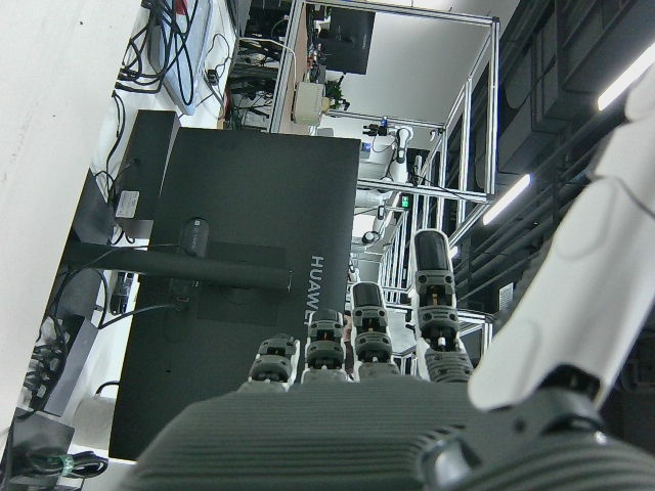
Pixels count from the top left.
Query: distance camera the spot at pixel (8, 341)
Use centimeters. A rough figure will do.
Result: 47 centimetres
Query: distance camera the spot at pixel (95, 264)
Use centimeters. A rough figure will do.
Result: 63 centimetres
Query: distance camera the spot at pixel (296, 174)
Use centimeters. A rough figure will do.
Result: 78 centimetres
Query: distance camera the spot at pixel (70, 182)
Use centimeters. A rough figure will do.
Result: 54 centimetres
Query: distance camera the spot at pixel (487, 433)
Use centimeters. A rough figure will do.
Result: 8 centimetres
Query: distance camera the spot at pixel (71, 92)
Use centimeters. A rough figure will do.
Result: 52 centimetres
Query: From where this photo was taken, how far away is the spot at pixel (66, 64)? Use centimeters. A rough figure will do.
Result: 51 centimetres
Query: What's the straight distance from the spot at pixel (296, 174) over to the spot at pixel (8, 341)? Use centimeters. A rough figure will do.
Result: 46 centimetres
